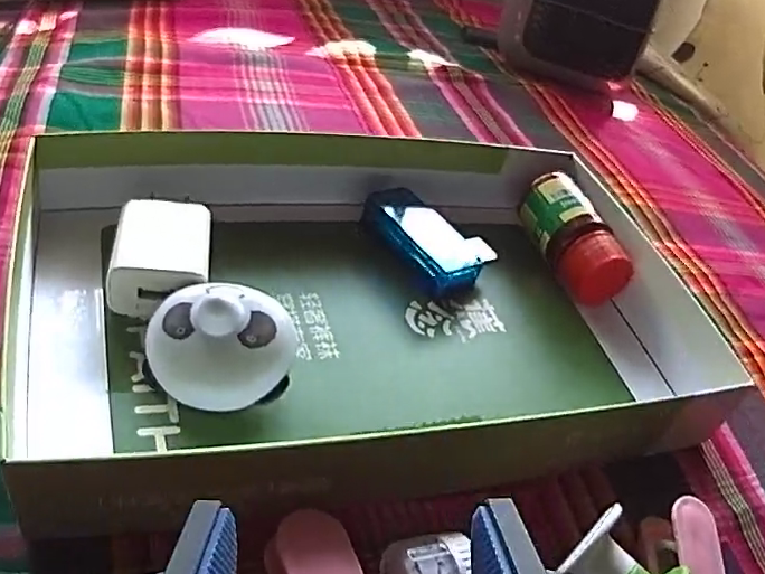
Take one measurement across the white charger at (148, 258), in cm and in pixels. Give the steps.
Real span ≈ 3.3 cm
Edge pixels: (110, 255), (210, 265)
Span in pixels = √((210 - 110)² + (265 - 255)²) = 100 px
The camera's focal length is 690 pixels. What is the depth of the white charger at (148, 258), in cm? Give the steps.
Distance from the camera = focal length × real span / span in pixels = 690 × 3.3 / 100 = 22.8 cm
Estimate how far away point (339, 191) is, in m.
0.285
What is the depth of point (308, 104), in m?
0.361
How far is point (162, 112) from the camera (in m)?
0.324
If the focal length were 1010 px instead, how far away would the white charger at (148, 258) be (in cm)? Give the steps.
Distance from the camera = focal length × real span / span in pixels = 1010 × 3.3 / 100 = 33.3 cm
